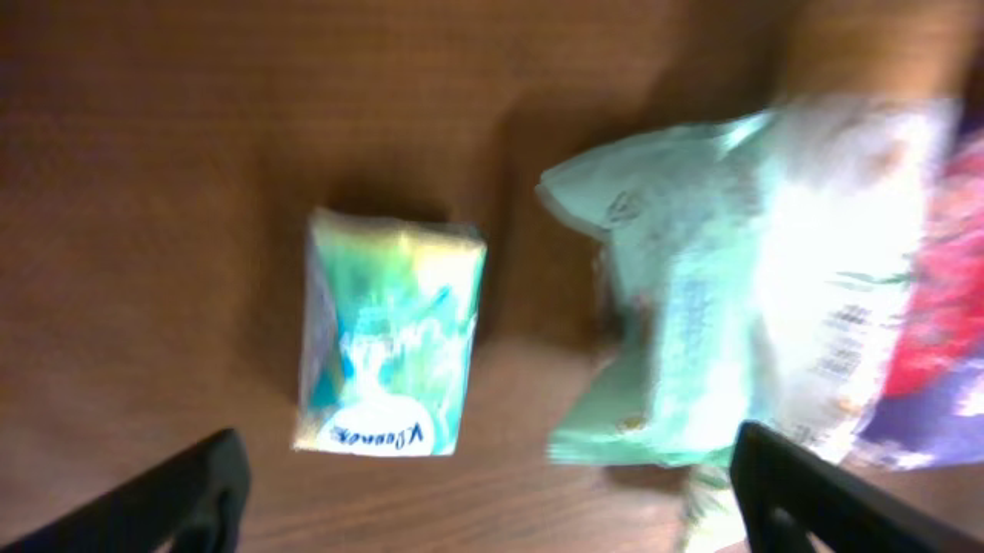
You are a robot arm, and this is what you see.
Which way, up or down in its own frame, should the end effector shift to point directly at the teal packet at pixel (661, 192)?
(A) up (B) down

A

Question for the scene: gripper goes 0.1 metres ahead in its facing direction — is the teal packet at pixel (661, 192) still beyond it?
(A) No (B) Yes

A

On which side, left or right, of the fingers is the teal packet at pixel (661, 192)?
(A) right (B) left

A

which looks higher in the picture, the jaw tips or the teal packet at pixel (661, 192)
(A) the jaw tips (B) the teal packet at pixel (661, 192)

B

